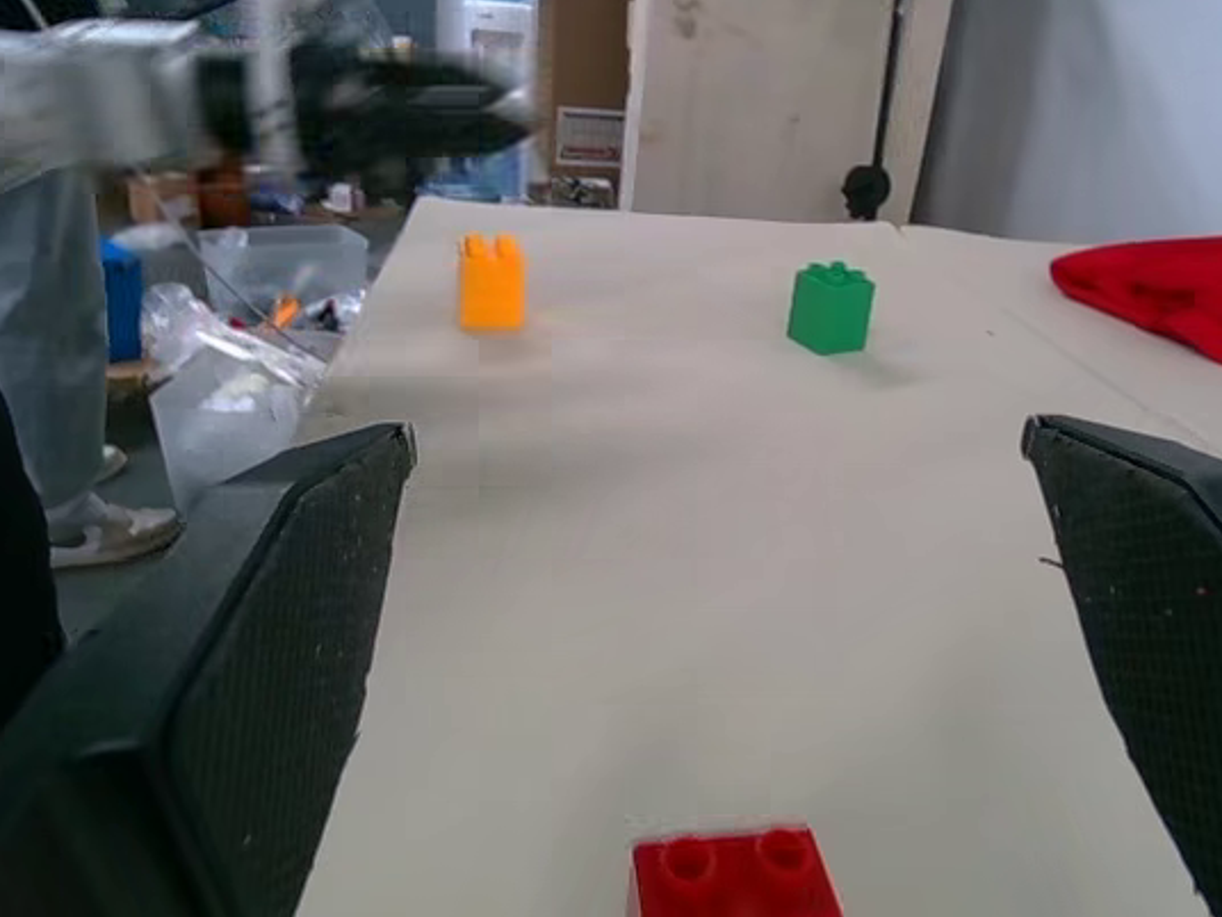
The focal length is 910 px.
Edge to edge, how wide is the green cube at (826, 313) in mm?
43 millimeters
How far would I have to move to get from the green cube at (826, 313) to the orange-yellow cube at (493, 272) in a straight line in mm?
176 millimeters
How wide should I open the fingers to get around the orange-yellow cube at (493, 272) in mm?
31 millimeters
